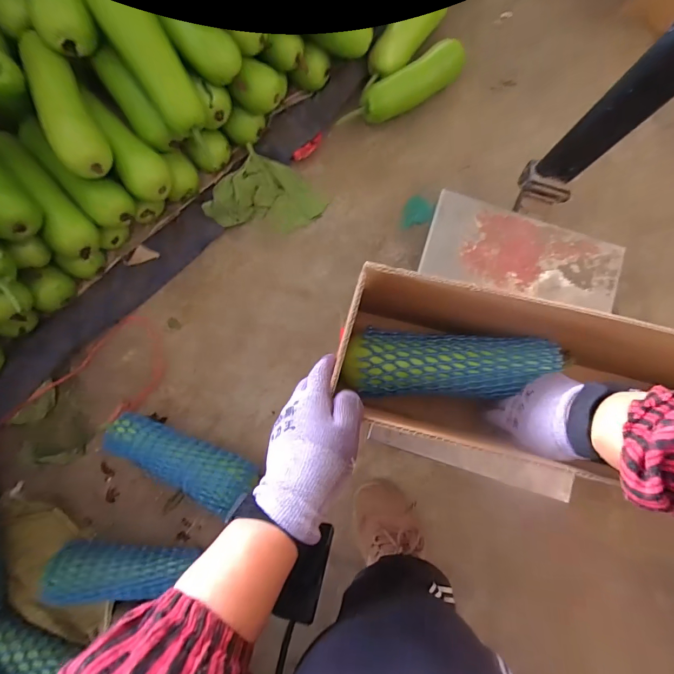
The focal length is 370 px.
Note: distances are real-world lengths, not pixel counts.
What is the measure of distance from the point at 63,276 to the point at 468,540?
799 mm

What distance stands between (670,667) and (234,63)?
1132mm

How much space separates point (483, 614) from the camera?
1.921 feet

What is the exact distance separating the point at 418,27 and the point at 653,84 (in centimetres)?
43.0

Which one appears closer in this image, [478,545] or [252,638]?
[252,638]

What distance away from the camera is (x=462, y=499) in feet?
1.992

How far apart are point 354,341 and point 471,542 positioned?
0.413 m

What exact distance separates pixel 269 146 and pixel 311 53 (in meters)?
0.163

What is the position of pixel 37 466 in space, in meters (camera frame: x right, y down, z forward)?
(-0.497, 0.214, 0.605)

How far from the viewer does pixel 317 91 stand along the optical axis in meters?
0.670

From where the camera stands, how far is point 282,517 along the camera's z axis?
24.9 cm

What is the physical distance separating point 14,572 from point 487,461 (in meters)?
0.722

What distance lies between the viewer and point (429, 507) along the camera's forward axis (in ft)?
1.971

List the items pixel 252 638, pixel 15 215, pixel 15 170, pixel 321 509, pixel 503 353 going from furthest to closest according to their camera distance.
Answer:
pixel 15 170 > pixel 15 215 > pixel 503 353 > pixel 321 509 > pixel 252 638

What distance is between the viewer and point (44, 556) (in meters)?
0.568

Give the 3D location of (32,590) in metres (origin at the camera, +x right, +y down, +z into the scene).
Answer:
(-0.465, 0.388, 0.558)

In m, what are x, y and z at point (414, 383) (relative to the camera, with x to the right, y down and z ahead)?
(0.094, 0.057, 0.444)

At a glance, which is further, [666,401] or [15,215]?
[15,215]

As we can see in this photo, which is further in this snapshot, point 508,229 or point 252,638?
point 508,229

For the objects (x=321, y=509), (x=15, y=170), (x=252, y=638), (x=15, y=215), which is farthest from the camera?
(x=15, y=170)

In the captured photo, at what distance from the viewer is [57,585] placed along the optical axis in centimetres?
50.7

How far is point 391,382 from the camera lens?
0.445 meters

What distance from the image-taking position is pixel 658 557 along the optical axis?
22.40 inches
